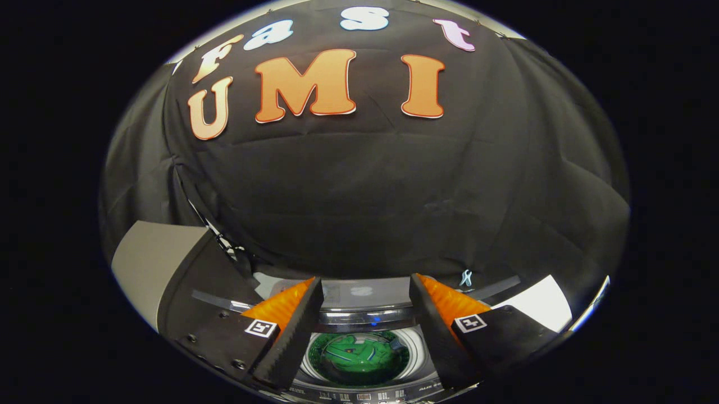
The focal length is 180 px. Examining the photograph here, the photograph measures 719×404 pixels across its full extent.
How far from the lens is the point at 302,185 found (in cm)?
71.8

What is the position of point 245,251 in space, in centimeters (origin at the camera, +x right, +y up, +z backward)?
(-81.9, -36.2, -100.4)

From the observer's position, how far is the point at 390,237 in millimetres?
905

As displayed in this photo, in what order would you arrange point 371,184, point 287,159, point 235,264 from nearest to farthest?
point 287,159 < point 371,184 < point 235,264

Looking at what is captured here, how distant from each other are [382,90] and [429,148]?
0.33m

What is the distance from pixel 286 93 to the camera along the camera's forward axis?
0.48 meters

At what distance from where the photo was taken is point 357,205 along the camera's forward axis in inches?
31.01

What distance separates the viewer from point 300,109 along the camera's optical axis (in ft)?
1.74

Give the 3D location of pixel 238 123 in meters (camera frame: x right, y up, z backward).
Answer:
(-0.501, 0.374, -0.509)

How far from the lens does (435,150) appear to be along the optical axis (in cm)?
67.5

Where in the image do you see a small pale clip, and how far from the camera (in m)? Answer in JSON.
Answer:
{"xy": [466, 278], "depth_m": 0.998}

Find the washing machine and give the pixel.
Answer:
(365,322)

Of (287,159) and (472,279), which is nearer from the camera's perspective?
(287,159)

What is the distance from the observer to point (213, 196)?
2.477ft

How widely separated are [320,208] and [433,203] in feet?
1.72

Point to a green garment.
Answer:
(359, 356)

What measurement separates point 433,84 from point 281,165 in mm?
722

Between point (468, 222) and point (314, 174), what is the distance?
819mm

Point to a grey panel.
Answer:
[359,292]

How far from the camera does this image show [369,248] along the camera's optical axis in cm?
93.6
